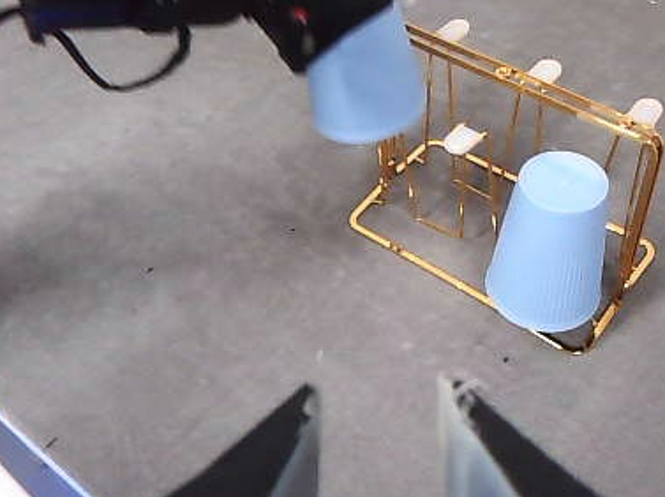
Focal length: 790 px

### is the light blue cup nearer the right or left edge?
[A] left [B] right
B

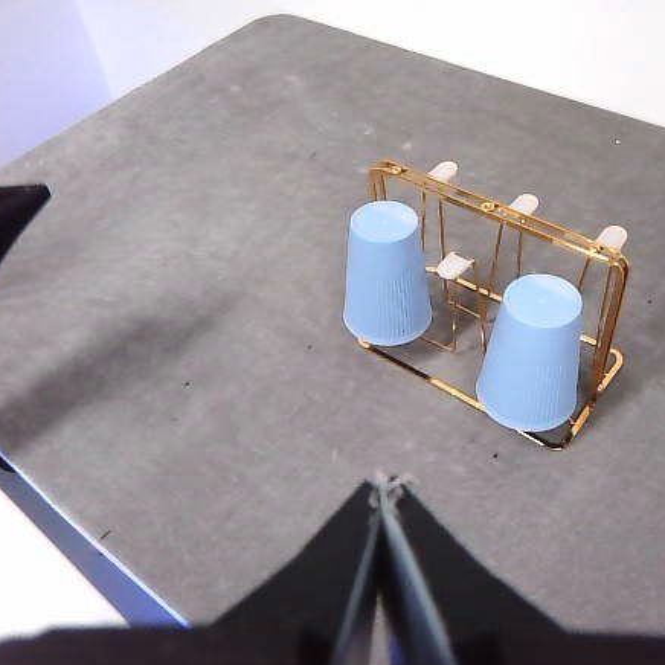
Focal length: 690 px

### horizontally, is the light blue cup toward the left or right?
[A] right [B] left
A

